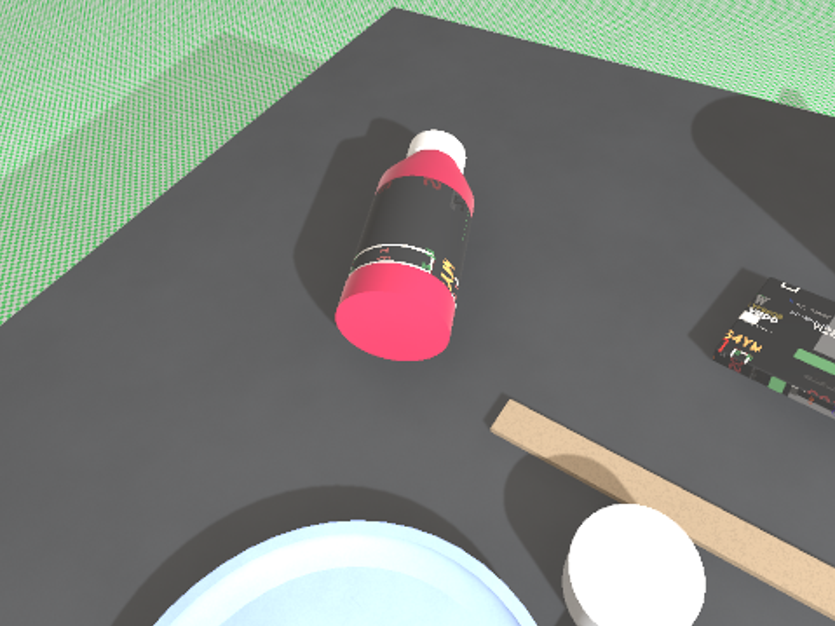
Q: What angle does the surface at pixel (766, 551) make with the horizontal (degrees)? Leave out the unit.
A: 0
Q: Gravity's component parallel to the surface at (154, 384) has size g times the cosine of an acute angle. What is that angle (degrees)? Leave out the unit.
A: 90
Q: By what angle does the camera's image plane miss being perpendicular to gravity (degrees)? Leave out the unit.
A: 38
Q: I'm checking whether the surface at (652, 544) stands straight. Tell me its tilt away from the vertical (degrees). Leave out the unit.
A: 90
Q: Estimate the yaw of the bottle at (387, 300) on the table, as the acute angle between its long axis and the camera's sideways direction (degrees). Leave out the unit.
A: 80
